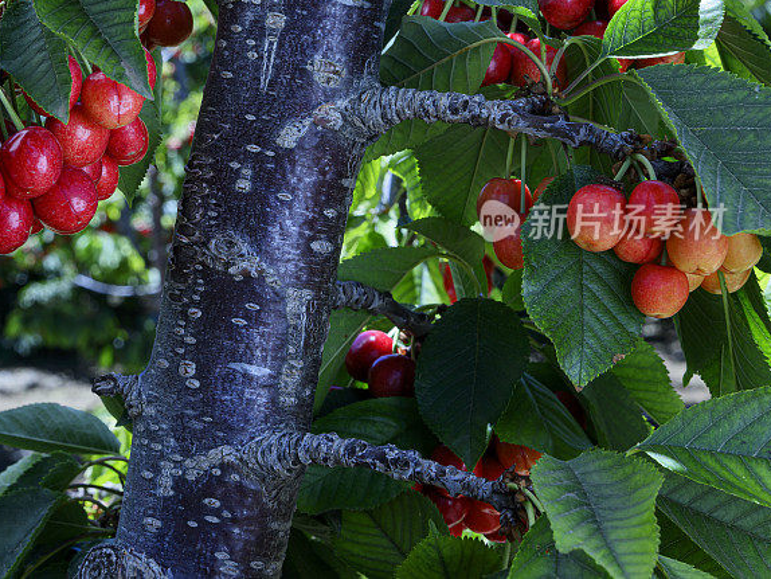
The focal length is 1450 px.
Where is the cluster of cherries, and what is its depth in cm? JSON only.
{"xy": [564, 14], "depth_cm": 57.0}
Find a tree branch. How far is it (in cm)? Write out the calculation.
Position in the image: (468, 112)
Opposite edges: (323, 106), (642, 141)
Size in pixels = sqrt((642 - 323)^2 + (141 - 106)^2) = 321 px
Actual size: about 11.1 cm
Distance from the camera = focal length * actual size / size in pixels = 1450 * 11.1 / 321 = 50.1 cm
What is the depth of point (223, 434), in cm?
51.9
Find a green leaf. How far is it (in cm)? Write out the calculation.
Position in the image: (578, 290)
Opposite edges: (551, 183), (602, 371)
Size in pixels = sqrt((602 - 551)^2 + (371 - 183)^2) = 195 px
Actual size: about 6.8 cm
Distance from the camera = focal length * actual size / size in pixels = 1450 * 6.8 / 195 = 50.6 cm
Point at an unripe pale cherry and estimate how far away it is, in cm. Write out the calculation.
Position in the image: (597, 218)
Opposite edges: (593, 251), (599, 184)
Size in pixels = sqrt((599 - 593)^2 + (251 - 184)^2) = 67 px
Actual size: about 2.3 cm
Distance from the camera = focal length * actual size / size in pixels = 1450 * 2.3 / 67 = 49.8 cm
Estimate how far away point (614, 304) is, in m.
0.507
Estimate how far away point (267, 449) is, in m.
0.511
